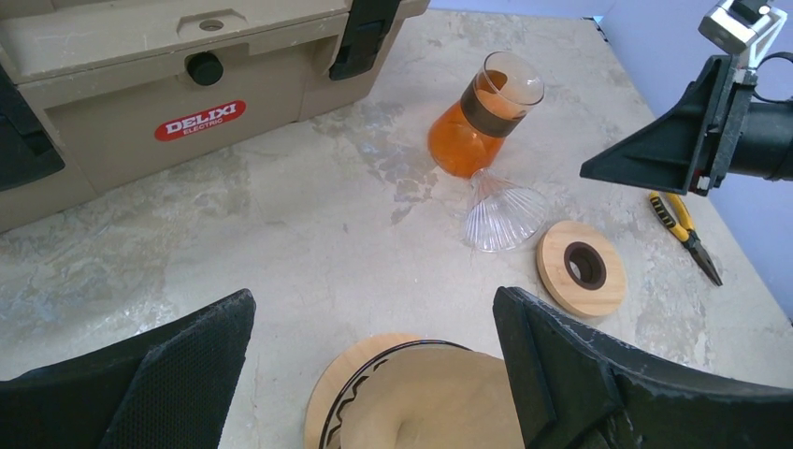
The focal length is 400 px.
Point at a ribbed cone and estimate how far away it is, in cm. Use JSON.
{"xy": [505, 219], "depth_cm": 49.7}
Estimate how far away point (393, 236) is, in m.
0.432
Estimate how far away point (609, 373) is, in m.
0.075
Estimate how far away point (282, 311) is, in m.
0.359
